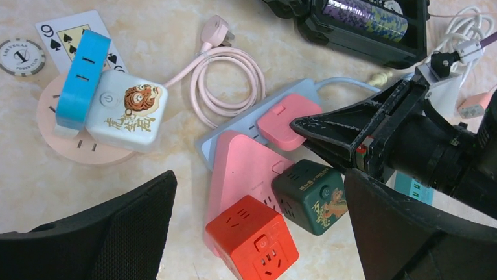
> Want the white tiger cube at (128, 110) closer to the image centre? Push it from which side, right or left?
left
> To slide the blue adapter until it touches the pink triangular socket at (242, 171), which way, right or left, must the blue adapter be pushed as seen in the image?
right
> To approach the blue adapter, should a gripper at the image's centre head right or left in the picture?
left
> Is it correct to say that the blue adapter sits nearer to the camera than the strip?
yes
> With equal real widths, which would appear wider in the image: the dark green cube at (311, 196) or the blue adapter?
the blue adapter
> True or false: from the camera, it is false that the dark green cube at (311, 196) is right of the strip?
false
